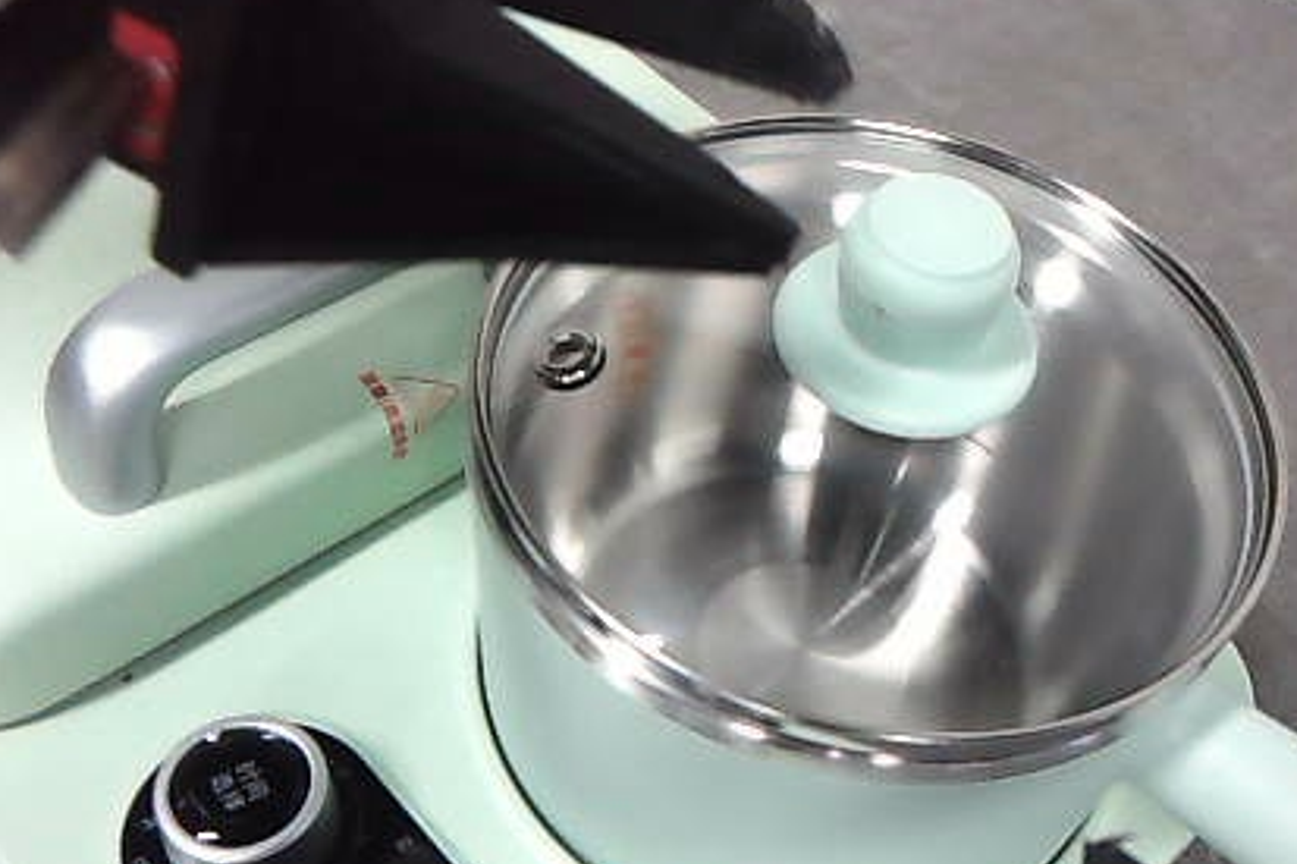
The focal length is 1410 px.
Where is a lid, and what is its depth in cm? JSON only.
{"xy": [912, 497], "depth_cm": 31.5}
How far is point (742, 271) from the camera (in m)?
0.200
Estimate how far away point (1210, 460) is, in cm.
28.3
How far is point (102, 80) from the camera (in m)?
0.163
